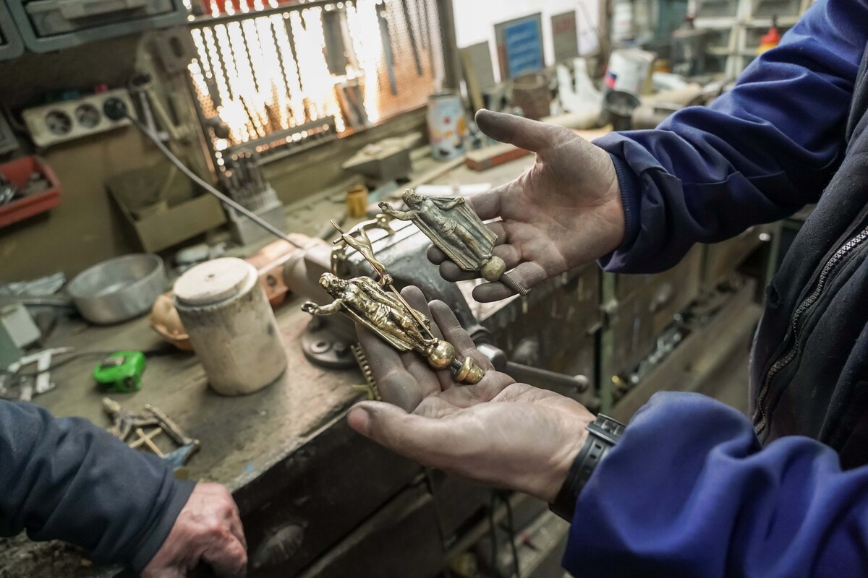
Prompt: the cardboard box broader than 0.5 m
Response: no

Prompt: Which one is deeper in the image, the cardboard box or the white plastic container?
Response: The cardboard box lies farther out.

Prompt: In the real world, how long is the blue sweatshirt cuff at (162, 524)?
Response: Probably 0.090 m.

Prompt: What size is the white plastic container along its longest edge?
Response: I make the white plastic container about 0.146 m.

